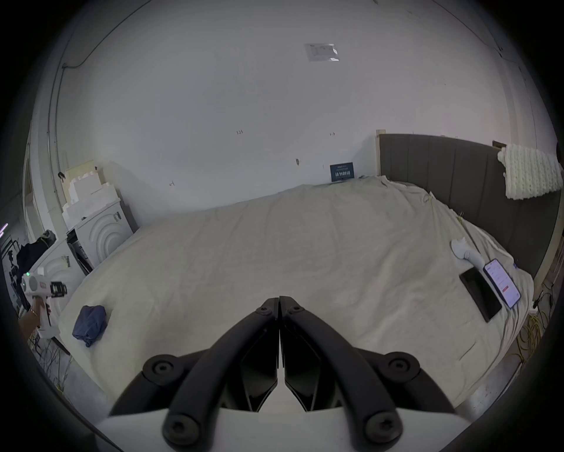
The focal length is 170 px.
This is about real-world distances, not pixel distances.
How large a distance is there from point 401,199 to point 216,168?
3.724ft

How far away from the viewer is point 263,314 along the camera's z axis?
81mm

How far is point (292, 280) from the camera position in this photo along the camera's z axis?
0.401 m

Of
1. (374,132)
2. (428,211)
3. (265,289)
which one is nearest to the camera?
(265,289)

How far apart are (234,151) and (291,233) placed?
2.554 feet

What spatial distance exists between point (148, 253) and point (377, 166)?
154.7 cm

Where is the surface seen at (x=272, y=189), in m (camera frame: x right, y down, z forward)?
(-0.072, -0.261, 1.164)

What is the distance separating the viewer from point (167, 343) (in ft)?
0.880

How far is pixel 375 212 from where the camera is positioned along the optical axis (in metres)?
0.583

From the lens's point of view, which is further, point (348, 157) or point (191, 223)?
point (348, 157)

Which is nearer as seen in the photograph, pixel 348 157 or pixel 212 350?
pixel 212 350

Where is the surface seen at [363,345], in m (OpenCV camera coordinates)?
(0.144, 0.211, 0.226)

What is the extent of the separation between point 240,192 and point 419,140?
114.7 centimetres

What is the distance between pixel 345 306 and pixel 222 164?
111.7 cm

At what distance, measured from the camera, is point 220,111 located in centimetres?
90.0

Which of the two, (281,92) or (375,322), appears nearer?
(375,322)

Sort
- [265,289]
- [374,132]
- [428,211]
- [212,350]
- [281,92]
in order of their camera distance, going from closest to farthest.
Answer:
[212,350]
[265,289]
[428,211]
[281,92]
[374,132]

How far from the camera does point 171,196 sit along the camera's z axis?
1.157 meters

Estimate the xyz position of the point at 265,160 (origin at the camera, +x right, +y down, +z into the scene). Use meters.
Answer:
(-0.114, -0.448, 1.071)

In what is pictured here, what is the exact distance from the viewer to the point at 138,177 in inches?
41.60

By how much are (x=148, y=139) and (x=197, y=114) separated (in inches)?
19.15

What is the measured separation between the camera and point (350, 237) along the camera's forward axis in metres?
0.496

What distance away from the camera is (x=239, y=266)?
0.487 meters
